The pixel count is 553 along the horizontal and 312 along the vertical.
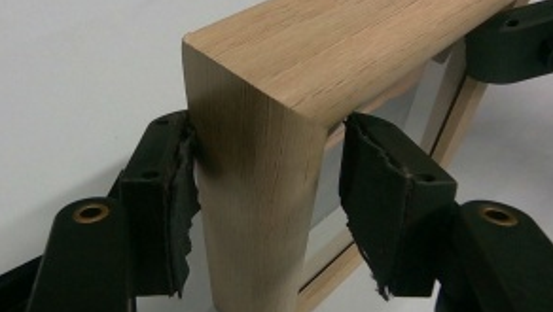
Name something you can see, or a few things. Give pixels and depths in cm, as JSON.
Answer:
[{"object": "wooden side post", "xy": [256, 218], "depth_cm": 9.2}]

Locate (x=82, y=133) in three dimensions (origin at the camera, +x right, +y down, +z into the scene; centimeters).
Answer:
(-9.7, -1.1, 19.5)

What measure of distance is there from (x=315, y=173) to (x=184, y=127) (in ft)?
0.10

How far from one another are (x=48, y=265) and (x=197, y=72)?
0.05 meters

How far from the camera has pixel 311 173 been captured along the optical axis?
8.6cm

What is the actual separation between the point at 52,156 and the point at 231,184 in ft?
0.44

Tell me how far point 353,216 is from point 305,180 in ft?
0.05

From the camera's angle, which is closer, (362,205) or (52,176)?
(362,205)

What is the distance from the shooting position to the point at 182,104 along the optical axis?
0.719 ft

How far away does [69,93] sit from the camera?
20.6 centimetres

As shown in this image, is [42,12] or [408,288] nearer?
[408,288]

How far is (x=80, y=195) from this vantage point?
179 millimetres

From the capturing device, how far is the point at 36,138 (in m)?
0.19

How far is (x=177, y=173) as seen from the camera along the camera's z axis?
0.260 ft

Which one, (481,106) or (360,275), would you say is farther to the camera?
(481,106)

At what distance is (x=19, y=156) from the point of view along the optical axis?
181 millimetres

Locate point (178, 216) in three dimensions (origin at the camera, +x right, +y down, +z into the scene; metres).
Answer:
(-0.019, 0.012, 0.080)

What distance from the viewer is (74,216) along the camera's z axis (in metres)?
0.07
